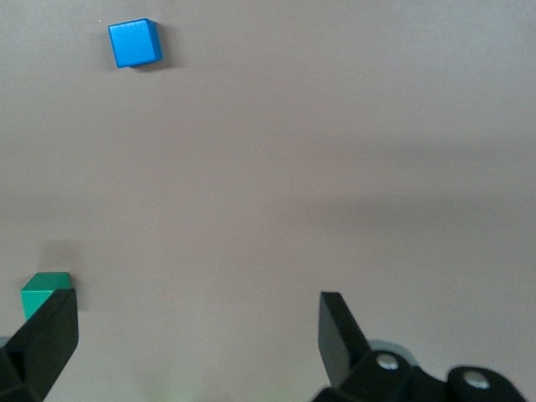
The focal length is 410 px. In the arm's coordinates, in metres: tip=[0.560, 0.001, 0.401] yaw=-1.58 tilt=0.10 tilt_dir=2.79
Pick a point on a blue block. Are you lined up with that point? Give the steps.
Blue block: at (135, 43)
Spot straight below the gripper: (228, 134)
Error right in the image: about -0.106 m
Error up in the image: about 0.119 m
Image right, in the arm's axes = (cos(yaw), sin(yaw)) = (cos(-1.58), sin(-1.58)) = (-0.009, -1.000)
Image up, in the arm's axes = (-sin(yaw), cos(yaw)) = (1.000, -0.009)
Move = error right * image right + error up * image up = -0.106 * (-0.009, -1.000) + 0.119 * (1.000, -0.009) = (0.120, 0.105) m
Target = tip + move = (0.560, 0.001) + (0.120, 0.105) = (0.680, 0.106) m
Distance to move = sqrt(0.120^2 + 0.105^2) = 0.159 m
Lined up (within 0.02 m)? 0.159 >= 0.02, so no
